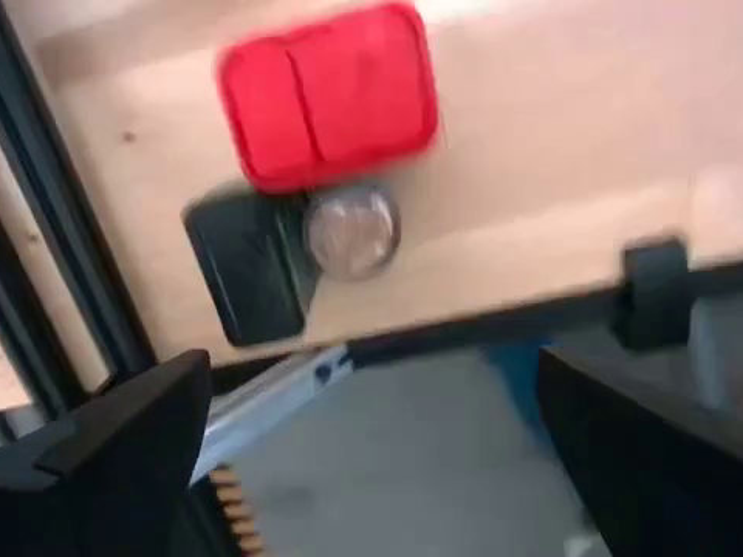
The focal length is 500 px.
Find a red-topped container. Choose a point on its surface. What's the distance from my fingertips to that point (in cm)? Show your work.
Where the fingertips would meet: at (366, 371), depth ~ 11.0 cm
Red-topped container: at (327, 92), depth ~ 15.5 cm
Forward = object depth - fingertip depth = 15.5 - 11.0 = 4.5 cm
Right of the fingertips ~ -0.8 cm
Down from the fingertips ~ -7.8 cm
Total distance = sqrt(forward**2 + right**2 + down**2) = sqrt(4.5**2 + (-0.8)**2 + (-7.8)**2) = 9.0 cm
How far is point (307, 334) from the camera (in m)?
0.277
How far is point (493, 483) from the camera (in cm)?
29.7
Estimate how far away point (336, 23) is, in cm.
14.9
